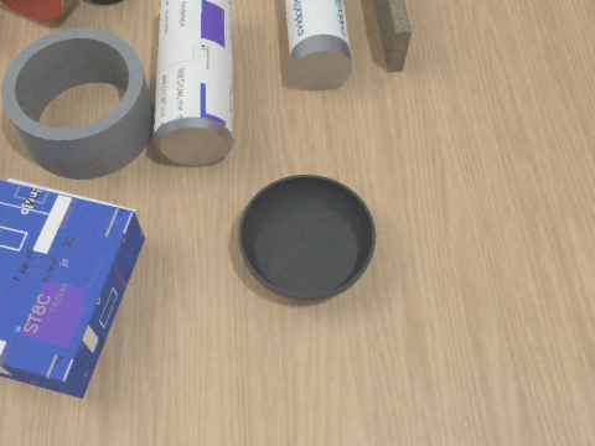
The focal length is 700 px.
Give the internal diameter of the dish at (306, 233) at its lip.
8.1 centimeters.
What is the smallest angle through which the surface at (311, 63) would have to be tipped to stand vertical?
0 degrees.
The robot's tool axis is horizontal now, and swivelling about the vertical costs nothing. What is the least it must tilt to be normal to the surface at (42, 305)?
90 degrees.
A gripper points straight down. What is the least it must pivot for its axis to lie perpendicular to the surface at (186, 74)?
5 degrees.
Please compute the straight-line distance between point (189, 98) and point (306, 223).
11.2 centimeters.
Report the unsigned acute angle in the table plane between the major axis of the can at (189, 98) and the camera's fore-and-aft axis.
5 degrees.
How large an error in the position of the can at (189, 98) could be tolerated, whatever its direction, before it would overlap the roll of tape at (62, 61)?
0.5 centimeters.
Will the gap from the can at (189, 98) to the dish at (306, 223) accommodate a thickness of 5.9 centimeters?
No.
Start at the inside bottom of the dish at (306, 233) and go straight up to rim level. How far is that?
2.1 centimeters.
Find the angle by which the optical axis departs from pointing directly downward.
28 degrees.
